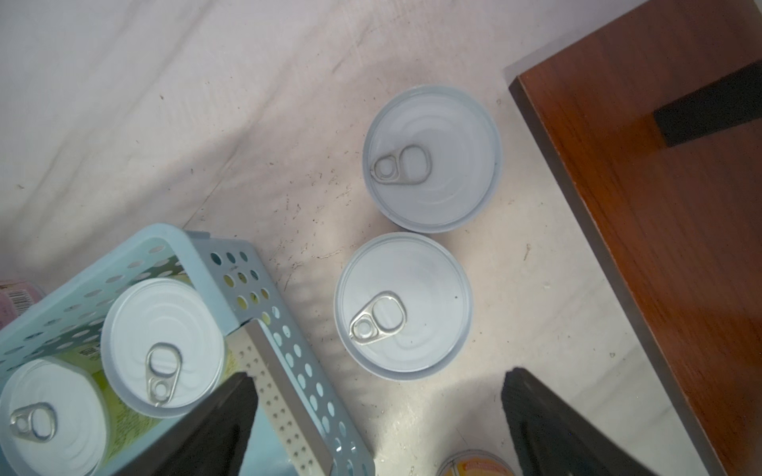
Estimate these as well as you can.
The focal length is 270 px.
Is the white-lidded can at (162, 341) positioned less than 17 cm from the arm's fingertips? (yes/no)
Yes.
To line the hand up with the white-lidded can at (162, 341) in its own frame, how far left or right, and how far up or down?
Left 12.5 cm; down 3.5 cm.
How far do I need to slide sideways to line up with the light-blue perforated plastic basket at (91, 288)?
Left 15.6 cm.
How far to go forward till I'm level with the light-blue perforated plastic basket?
5.3 cm.
